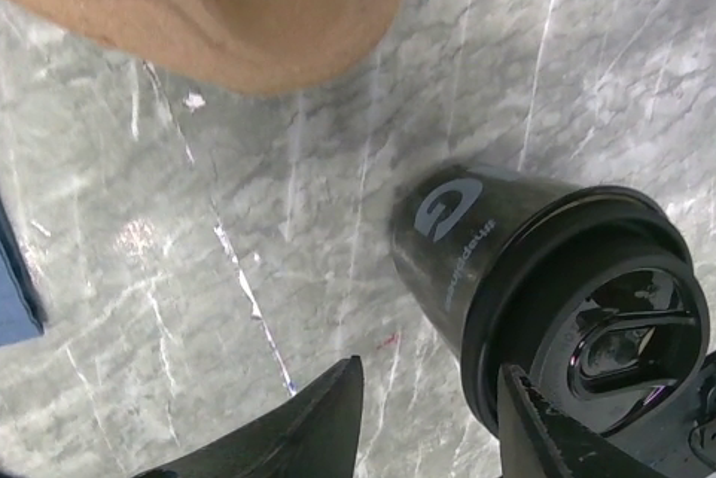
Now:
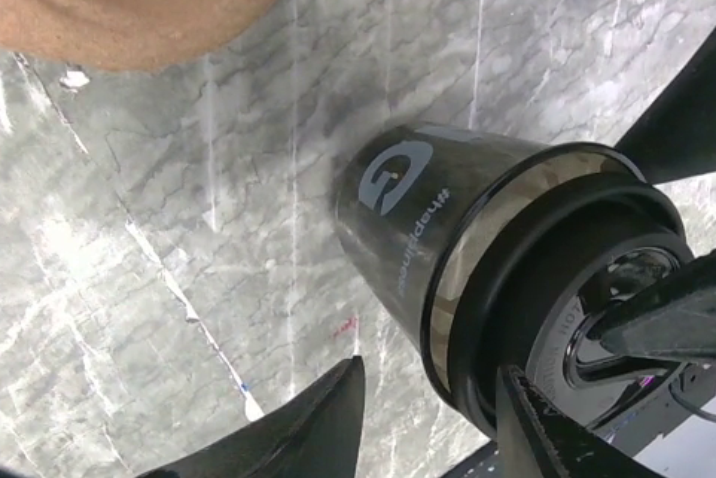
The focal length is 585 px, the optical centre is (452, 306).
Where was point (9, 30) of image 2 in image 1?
[177, 58]
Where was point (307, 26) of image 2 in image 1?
[387, 72]
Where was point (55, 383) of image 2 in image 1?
[134, 359]
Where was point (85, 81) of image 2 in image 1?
[202, 103]
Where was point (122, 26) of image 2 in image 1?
[257, 60]
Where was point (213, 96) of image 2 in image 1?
[302, 124]
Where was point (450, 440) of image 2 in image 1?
[472, 464]
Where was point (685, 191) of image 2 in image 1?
[714, 250]
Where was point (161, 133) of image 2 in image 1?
[255, 151]
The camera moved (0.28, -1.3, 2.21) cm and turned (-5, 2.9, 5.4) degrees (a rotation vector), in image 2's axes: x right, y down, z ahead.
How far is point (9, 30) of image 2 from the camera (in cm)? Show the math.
Match in image 1: (177, 58)
Lens distortion: small
Without the rotation = (177, 58) rotated by (5, -2.9, -5.4) degrees = (101, 18)
Parallax in x = 101 − 9 = 92 px
Pixels from centre = 101 − 452 = -351 px
Depth = (focal length × move right − pixels from centre × move ahead) ÷ parallax = (585 × 0.28 − (-351) × 2.21) ÷ 92 = (163.8 − (-775.71)) ÷ 92 = 939.51 ÷ 92 = 10.2 cm
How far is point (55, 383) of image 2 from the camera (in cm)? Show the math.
Match in image 1: (134, 359)
Lens distortion: small
Without the rotation = (134, 359) rotated by (5, -2.9, -5.4) degrees = (101, 340)
Parallax in x = 101 − 55 = 46 px
Pixels from centre = 101 − 452 = -351 px
Depth = (focal length × move right − pixels from centre × move ahead) ÷ parallax = (585 × 0.28 − (-351) × 2.21) ÷ 46 = (163.8 − (-775.71)) ÷ 46 = 939.51 ÷ 46 = 20.4 cm
